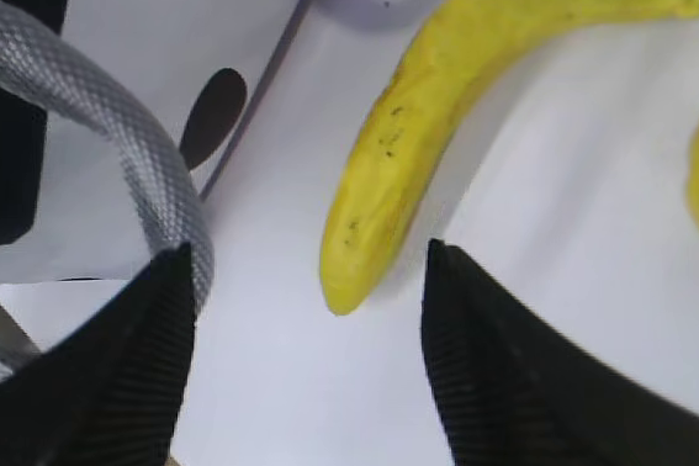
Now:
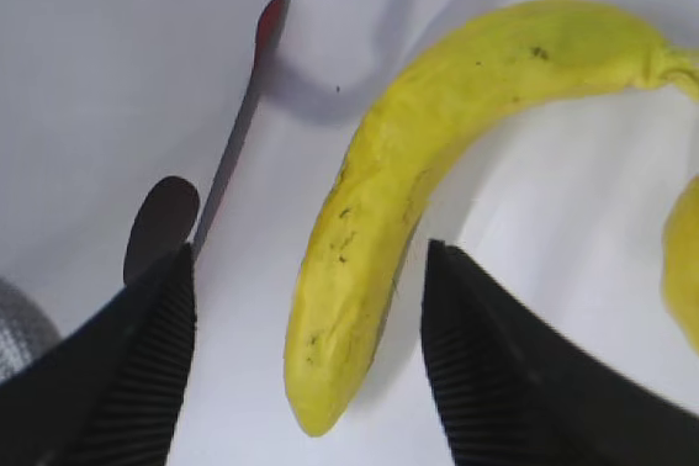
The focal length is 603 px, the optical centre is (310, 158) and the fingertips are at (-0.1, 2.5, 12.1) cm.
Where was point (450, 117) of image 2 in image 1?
[507, 29]
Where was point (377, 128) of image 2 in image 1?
[436, 35]
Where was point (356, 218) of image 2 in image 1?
[407, 117]
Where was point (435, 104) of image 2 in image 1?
[494, 16]
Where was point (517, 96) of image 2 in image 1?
[571, 14]
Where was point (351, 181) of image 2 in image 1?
[405, 82]
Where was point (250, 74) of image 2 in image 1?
out of view
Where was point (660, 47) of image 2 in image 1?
out of view
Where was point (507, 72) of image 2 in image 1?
out of view
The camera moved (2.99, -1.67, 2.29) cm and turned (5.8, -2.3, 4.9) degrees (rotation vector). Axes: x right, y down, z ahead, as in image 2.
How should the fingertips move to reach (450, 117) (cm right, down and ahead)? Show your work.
In image 1: (507, 29)
Lens distortion: small
Corrected for the turn = (507, 29) rotated by (-5.8, 2.3, -4.9) degrees = (521, 73)
Shift in x = 521 - 450 = 71 px
Pixels from centre = 521 - 310 = 211 px
Depth = (focal length × move right - pixels from centre × move ahead) / shift = (603 × 2.99 - 211 × 2.29) / 71 = (1802.97 - 483.19) / 71 = 1319.78 / 71 = 18.6 cm
Right of the camera = (x - centre x) × depth / focal length = (450 - 310) × 18.6 / 603 = 4.3 cm
Down from the camera = (y - centre y) × depth / focal length = (117 - 158) × 18.6 / 603 = -1.3 cm
Offset = (right, down, depth) - fingertips = (4.3, -1.3, 18.6) - (-0.1, 2.5, 12.1) = (4.4, -3.8, 6.5) cm
Is that point where the fingertips would close? no
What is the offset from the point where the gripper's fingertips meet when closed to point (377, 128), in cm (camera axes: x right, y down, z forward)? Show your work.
In image 1: (436, 35)
Lens distortion: small
Corrected for the turn = (436, 35) rotated by (-5.8, 2.3, -4.9) degrees = (451, 85)
Shift in x = 451 - 377 = 74 px
Pixels from centre = 451 - 310 = 141 px
Depth = (focal length × move right - pixels from centre × move ahead) / shift = (603 × 2.99 - 141 × 2.29) / 74 = (1802.97 - 322.89) / 74 = 1480.08 / 74 = 20.0 cm
Right of the camera = (x - centre x) × depth / focal length = (377 - 310) × 20.0 / 603 = 2.2 cm
Down from the camera = (y - centre y) × depth / focal length = (128 - 158) × 20.0 / 603 = -1.0 cm
Offset = (right, down, depth) - fingertips = (2.2, -1.0, 20.0) - (-0.1, 2.5, 12.1) = (2.3, -3.5, 7.9) cm
Is that point where the fingertips would close? no
